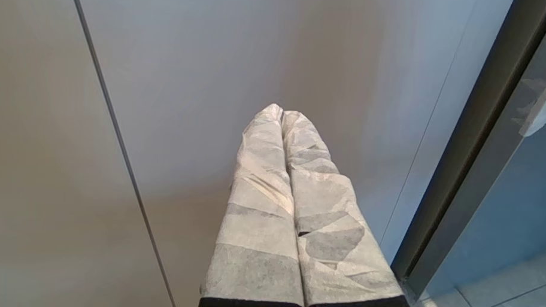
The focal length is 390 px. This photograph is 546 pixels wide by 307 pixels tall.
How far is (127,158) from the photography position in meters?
0.447

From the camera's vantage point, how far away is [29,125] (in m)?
0.367

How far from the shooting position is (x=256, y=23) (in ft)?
1.311

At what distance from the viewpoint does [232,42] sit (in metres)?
0.401

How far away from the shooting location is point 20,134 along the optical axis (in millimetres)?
368

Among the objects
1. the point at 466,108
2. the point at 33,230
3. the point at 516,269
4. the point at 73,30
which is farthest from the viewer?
the point at 516,269

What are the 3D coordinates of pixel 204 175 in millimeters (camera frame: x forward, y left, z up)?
(520, 93, -29)

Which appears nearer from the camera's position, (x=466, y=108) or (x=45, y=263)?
(x=45, y=263)

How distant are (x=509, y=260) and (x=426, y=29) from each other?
2.762ft

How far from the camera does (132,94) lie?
1.289 ft

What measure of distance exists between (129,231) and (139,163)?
0.424 feet

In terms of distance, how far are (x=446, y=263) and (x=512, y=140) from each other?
1.213ft

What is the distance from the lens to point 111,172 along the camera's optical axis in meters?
0.450

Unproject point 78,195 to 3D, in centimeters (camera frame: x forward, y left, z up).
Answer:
(45.2, 23.1, -4.9)

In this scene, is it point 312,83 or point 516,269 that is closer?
point 312,83

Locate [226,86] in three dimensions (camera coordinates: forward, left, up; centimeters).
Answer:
(43.7, 5.4, 7.5)

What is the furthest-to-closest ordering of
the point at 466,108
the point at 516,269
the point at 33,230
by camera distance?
1. the point at 516,269
2. the point at 466,108
3. the point at 33,230

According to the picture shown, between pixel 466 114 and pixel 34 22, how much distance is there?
0.666m

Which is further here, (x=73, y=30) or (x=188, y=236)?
(x=188, y=236)

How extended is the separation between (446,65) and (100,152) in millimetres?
476

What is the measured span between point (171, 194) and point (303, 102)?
0.211m

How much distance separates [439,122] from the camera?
2.176 feet

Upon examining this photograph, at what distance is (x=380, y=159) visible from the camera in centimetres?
67.0
